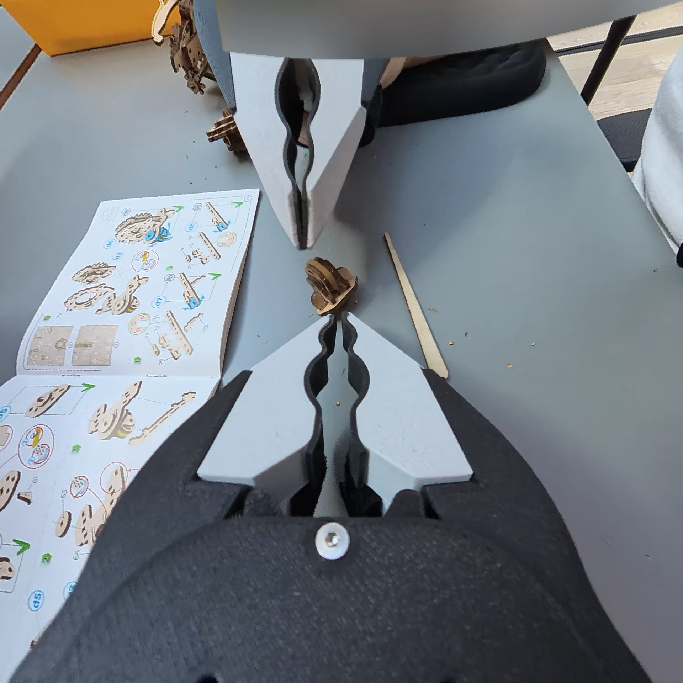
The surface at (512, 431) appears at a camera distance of 0.141 metres.
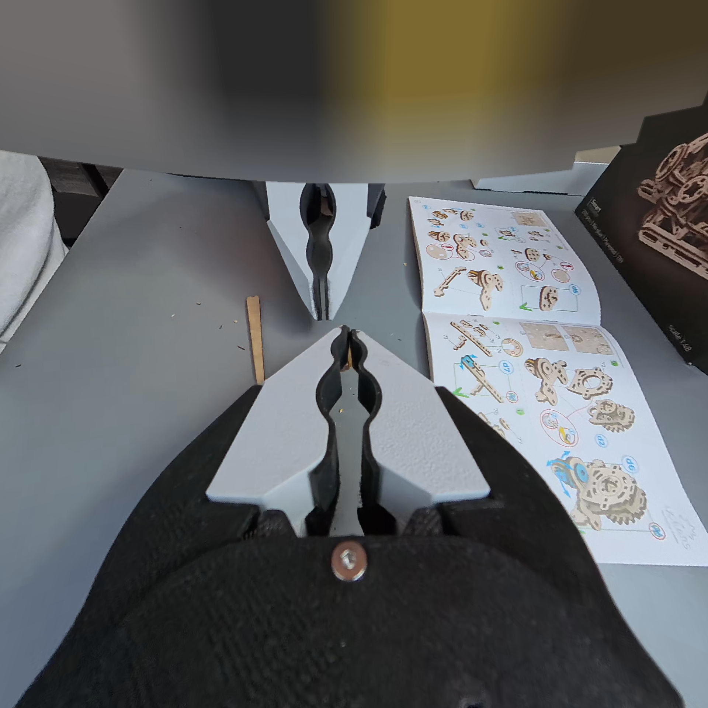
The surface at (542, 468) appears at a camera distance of 0.170 metres.
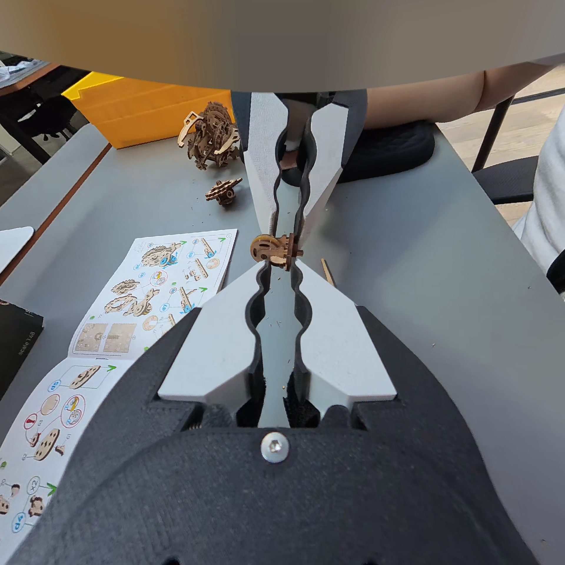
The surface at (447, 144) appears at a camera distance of 0.281 metres.
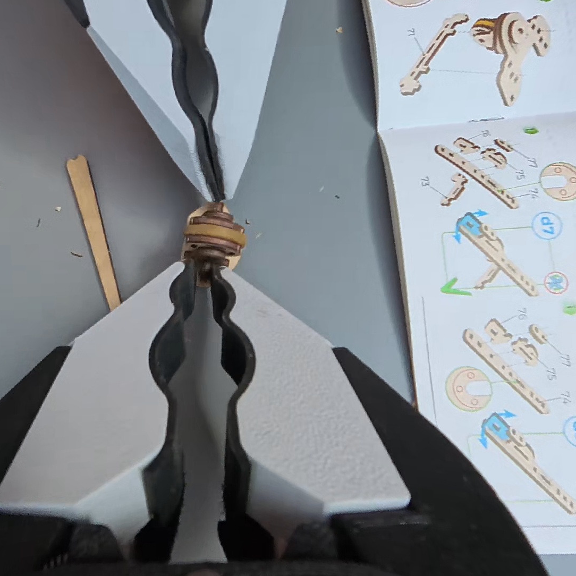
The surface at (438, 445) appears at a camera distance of 0.078 metres.
